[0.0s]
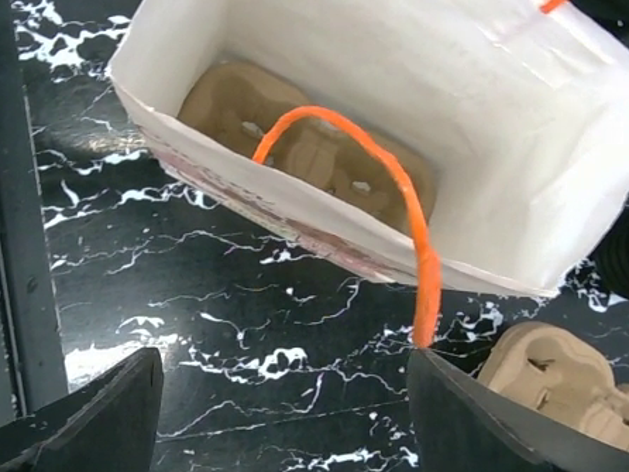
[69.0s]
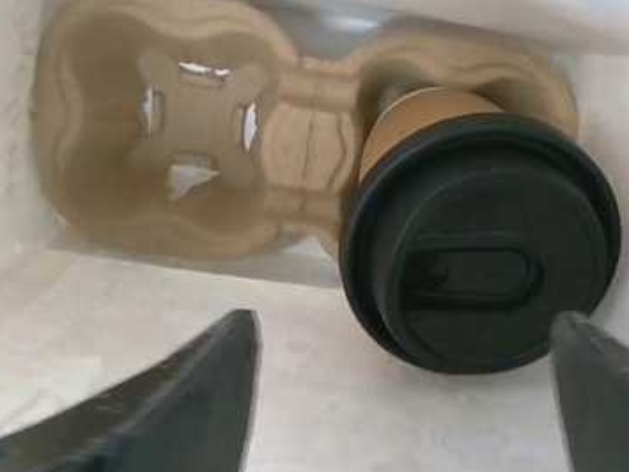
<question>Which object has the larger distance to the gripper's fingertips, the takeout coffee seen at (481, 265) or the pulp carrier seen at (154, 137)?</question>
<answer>The pulp carrier</answer>
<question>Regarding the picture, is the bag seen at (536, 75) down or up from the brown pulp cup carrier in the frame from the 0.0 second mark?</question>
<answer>Up</answer>
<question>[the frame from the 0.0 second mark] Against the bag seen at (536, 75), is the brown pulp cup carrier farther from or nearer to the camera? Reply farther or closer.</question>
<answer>Farther</answer>
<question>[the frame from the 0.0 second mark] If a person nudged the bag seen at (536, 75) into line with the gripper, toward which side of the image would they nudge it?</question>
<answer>Left</answer>
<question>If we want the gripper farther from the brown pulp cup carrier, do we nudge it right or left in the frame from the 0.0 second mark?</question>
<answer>Left</answer>
